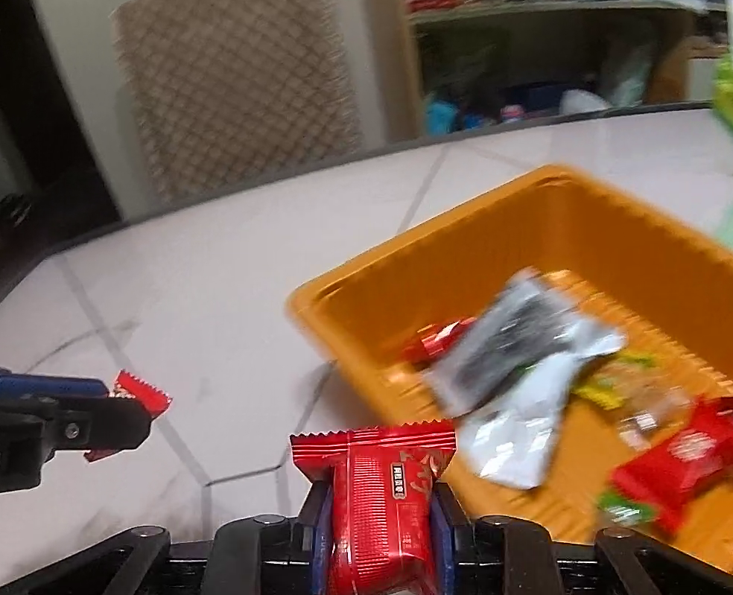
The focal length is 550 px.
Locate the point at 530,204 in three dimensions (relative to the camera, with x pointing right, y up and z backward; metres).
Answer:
(0.107, 0.063, -0.351)

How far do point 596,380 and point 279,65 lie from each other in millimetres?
950

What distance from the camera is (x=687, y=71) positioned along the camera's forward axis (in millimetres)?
960

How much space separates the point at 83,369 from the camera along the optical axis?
1.285 ft

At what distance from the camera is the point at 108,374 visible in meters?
0.382

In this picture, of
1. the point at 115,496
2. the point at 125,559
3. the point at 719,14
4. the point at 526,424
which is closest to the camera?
the point at 125,559

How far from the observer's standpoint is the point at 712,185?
0.439 metres

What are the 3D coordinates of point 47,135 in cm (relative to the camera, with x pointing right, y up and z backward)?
(-172.7, 92.9, -258.6)

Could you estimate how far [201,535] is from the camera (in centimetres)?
26.8

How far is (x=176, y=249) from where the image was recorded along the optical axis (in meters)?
0.495

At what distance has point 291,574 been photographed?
8.4 centimetres

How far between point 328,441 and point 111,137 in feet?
4.559

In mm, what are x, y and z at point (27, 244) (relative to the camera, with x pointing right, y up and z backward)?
(-1605, 293, -2290)

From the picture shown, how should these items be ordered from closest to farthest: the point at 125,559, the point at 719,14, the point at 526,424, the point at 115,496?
the point at 125,559 → the point at 526,424 → the point at 115,496 → the point at 719,14

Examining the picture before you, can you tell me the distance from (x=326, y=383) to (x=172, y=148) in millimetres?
914

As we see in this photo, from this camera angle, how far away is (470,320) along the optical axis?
315 millimetres

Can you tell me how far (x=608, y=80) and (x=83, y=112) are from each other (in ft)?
4.187

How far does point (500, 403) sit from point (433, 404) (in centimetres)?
4.0

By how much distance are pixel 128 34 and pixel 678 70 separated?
1.118m

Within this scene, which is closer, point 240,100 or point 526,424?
point 526,424

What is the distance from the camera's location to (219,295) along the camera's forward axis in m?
0.427

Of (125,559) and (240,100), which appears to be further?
(240,100)

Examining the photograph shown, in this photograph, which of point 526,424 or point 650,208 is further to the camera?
point 650,208
